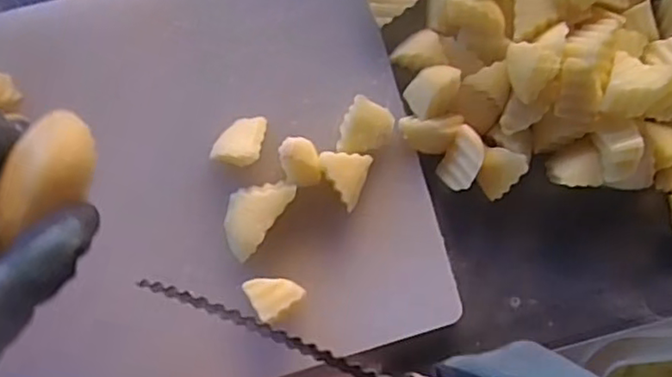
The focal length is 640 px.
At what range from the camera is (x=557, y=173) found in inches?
15.50

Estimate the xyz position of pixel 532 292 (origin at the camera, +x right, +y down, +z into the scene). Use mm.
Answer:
(124, 66, 405)

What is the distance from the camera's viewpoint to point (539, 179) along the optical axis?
0.412 m

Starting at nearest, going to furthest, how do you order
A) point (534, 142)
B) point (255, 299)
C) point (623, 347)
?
point (255, 299)
point (534, 142)
point (623, 347)

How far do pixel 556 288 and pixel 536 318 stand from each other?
0.077 feet

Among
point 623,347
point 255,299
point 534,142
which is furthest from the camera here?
point 623,347

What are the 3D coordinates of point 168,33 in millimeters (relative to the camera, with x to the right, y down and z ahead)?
(-102, -94, 390)

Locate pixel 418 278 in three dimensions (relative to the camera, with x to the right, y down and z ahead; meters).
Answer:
(0.050, 0.055, 0.387)

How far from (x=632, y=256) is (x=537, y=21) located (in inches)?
6.63

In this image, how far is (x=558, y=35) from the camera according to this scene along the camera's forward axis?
1.220 ft

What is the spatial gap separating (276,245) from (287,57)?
11.4 centimetres

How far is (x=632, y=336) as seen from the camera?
22.33 inches

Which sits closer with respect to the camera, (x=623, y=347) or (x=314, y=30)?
(x=314, y=30)

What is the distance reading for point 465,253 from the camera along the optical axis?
400 mm

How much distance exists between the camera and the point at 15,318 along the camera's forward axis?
26.2cm

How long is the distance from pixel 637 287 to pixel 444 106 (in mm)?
175

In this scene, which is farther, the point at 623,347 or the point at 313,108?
the point at 623,347

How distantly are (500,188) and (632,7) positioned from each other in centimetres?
14.7

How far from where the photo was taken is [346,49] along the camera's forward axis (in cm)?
39.2

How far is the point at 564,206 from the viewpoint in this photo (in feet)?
1.363

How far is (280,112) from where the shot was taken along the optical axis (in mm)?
388

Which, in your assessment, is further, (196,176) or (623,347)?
(623,347)

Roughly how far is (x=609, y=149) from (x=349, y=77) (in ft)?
0.527
